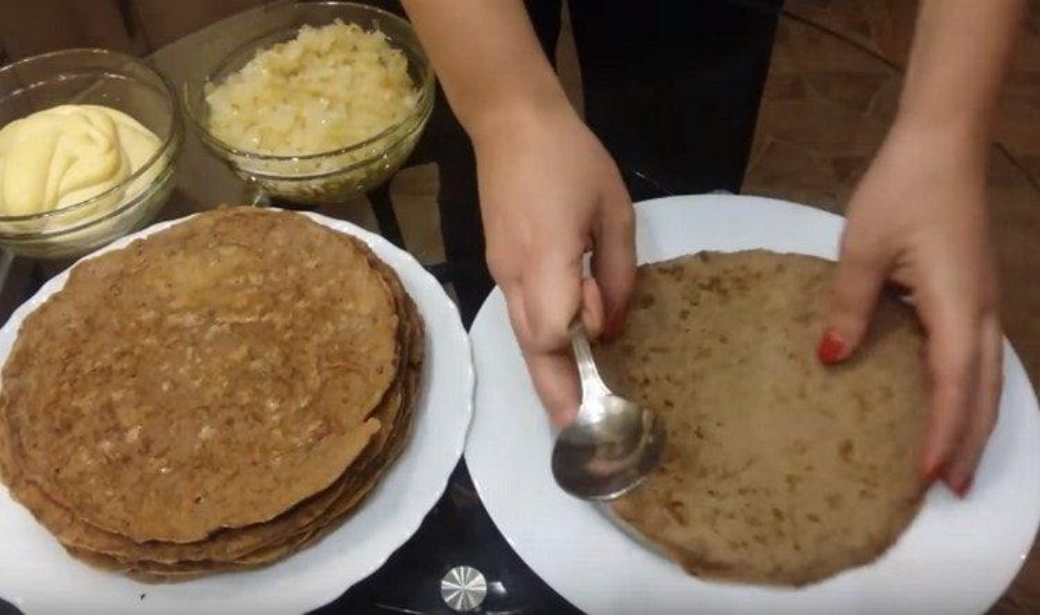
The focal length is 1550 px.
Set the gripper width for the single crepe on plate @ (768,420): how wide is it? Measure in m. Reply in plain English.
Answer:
The span of the single crepe on plate @ (768,420) from edge to edge is 0.177 m.
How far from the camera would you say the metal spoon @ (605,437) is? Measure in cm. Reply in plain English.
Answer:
The metal spoon @ (605,437) has a depth from the camera of 75.0 cm.
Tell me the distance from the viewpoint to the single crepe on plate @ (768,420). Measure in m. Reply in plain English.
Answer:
The single crepe on plate @ (768,420) is at a depth of 0.777 m.
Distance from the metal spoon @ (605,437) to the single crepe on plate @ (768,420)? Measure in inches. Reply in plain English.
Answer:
The distance from the single crepe on plate @ (768,420) to the metal spoon @ (605,437) is 3.5 in.
